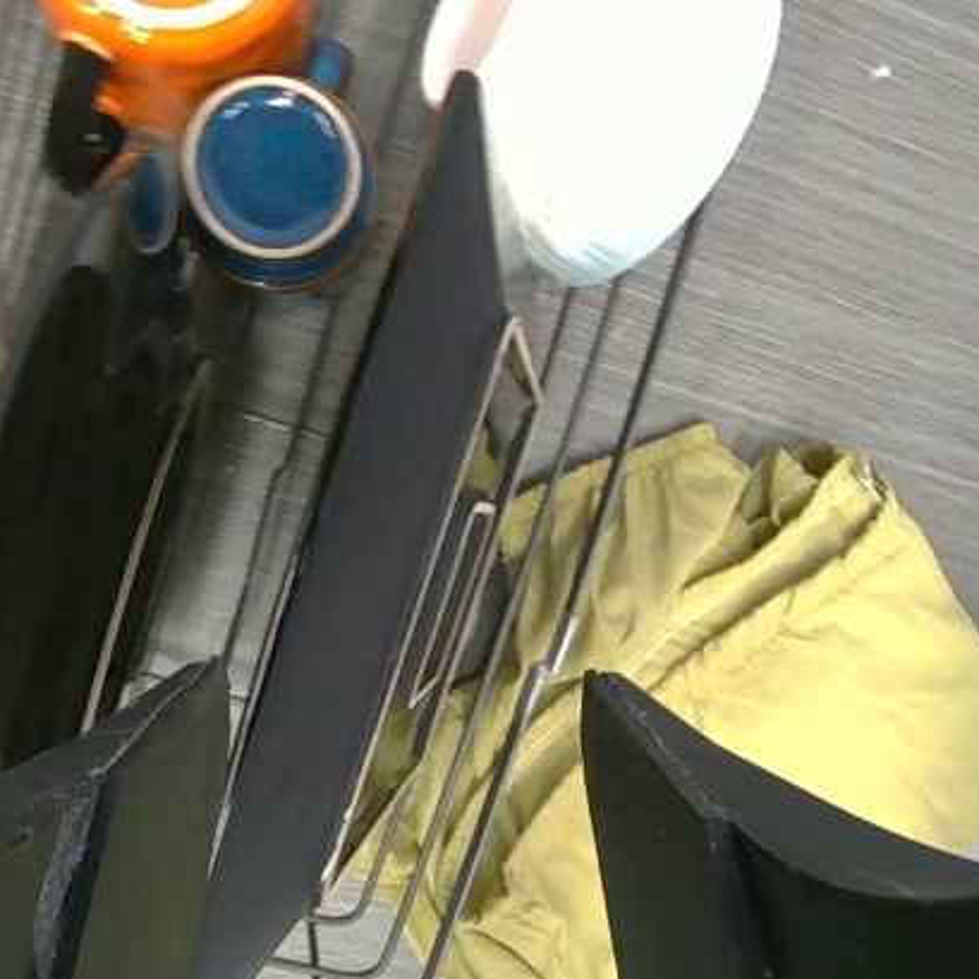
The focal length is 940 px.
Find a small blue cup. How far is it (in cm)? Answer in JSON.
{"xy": [276, 161], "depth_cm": 26.3}
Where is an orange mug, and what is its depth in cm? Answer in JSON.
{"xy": [142, 61], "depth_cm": 25.5}
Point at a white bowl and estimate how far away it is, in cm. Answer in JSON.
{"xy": [621, 101], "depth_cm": 25.7}
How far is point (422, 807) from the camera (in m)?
0.398
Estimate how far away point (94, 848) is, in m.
0.087
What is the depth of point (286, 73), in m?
0.286
